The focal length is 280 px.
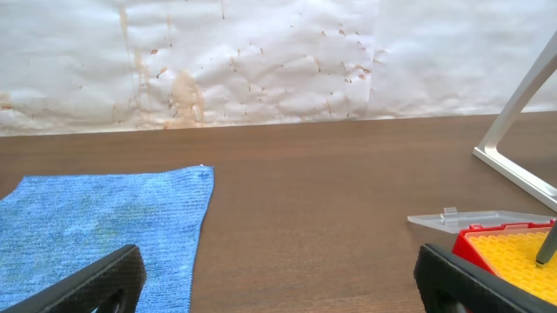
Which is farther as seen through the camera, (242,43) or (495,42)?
(495,42)

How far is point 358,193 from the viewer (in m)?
0.406

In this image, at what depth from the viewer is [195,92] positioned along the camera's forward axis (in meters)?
0.586

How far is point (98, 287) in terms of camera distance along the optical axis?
7.8 cm

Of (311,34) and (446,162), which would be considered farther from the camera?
(311,34)

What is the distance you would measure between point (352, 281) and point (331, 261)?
0.100ft

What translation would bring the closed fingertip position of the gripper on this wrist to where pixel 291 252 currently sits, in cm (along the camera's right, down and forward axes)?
(2.0, 7.0, 21.9)

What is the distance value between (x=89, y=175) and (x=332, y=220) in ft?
1.260

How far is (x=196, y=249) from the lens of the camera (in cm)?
31.8

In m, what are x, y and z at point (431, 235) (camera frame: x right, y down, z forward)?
(0.187, 0.092, 0.332)

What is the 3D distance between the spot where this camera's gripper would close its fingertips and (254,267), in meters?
0.218

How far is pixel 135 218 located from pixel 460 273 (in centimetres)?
37.0

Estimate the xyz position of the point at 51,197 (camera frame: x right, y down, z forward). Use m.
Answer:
(-0.316, 0.057, 0.400)

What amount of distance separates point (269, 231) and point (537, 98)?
0.729 metres

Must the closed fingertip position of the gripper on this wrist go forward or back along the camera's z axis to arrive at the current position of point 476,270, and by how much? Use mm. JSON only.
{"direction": "back", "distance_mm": 24}

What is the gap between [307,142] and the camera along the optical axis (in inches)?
21.53

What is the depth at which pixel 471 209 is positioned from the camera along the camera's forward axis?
14.62 inches

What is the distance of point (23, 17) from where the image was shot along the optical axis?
0.504 metres

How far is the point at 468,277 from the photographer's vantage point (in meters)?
0.070

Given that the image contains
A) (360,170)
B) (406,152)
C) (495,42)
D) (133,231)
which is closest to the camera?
(133,231)

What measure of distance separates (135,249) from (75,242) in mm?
302

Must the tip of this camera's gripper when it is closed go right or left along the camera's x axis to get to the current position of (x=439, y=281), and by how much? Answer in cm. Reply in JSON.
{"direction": "right", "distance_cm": 4.6}

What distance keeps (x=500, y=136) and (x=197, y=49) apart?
0.556 meters

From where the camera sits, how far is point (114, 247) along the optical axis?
319 millimetres

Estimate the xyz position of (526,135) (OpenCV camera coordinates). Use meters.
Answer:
(0.505, -0.045, 0.558)

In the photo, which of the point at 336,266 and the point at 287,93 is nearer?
the point at 336,266

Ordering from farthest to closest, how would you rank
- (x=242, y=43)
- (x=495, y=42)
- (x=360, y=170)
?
(x=495, y=42) → (x=242, y=43) → (x=360, y=170)
